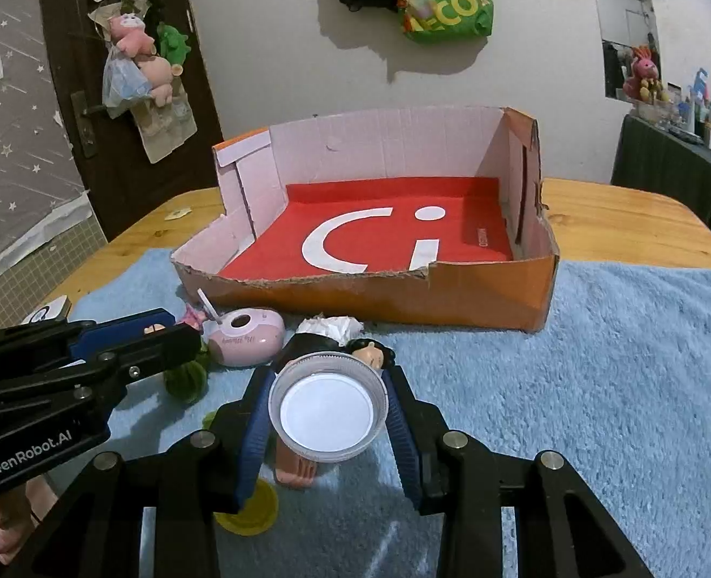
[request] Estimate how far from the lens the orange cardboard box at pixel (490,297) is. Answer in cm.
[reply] 17.8 cm
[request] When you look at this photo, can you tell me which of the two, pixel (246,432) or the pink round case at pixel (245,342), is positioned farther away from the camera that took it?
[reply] the pink round case at pixel (245,342)
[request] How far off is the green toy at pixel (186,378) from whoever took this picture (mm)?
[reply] 178 mm
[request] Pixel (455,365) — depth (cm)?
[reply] 18.2 cm
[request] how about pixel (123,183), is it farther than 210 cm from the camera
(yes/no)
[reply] no
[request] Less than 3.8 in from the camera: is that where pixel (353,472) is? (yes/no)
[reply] no
